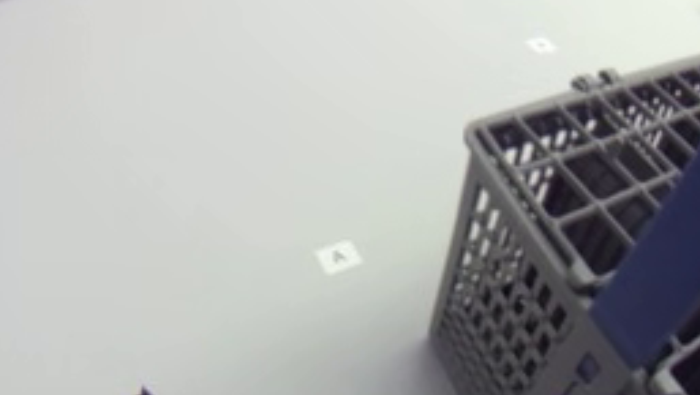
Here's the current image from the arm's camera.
Operator: Say whether the point at (172, 311) is located less than 62 cm from the camera that shot this. Return a boolean.
Robot: true
Operator: Say whether the point at (238, 44) is located less than 20 cm from the camera that shot this. Return a boolean.
Robot: false
Operator: Say whether the point at (543, 213) is located less than 26 cm from the camera that shot this. Return a boolean.
Robot: true
Operator: Say whether the point at (358, 175) is located less than 60 cm from the camera that shot this. Return a boolean.
Robot: true
Operator: Say whether the point at (140, 232) is located less than 22 cm from the camera that shot this. Return a boolean.
Robot: false
Operator: Say whether the point at (350, 164) is located less than 20 cm from the camera that shot this. Return a boolean.
Robot: false
